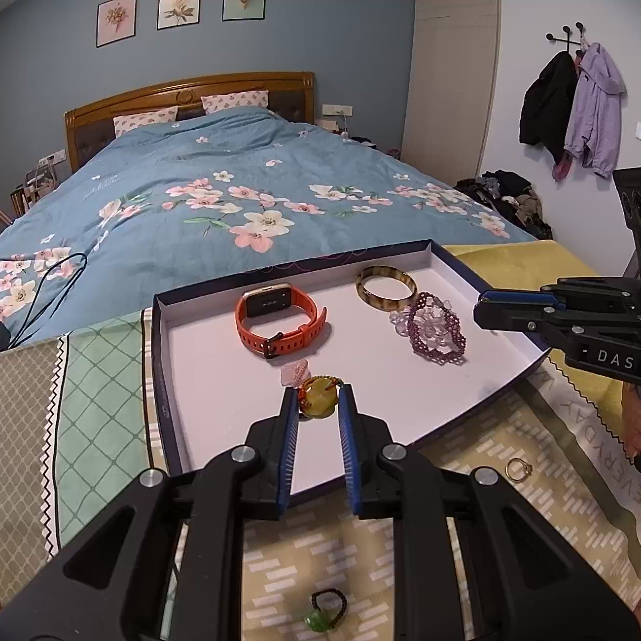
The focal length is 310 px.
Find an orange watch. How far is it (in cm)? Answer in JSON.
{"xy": [262, 301], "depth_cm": 25.1}
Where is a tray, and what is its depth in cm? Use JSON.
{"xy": [213, 388], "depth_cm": 20.4}
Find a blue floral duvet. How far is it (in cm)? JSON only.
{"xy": [232, 190], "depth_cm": 69.7}
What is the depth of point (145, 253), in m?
0.423
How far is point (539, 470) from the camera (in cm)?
15.5
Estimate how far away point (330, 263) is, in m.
0.290
